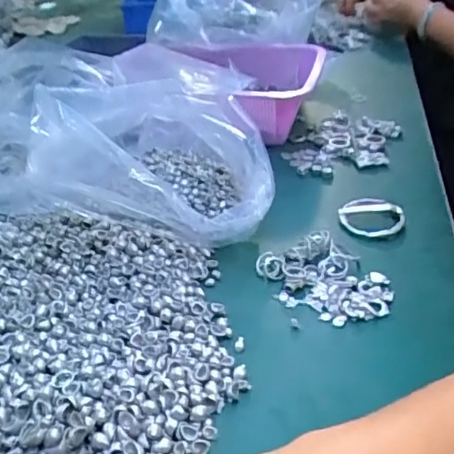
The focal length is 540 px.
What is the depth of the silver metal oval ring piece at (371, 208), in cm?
53.1
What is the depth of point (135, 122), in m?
0.453
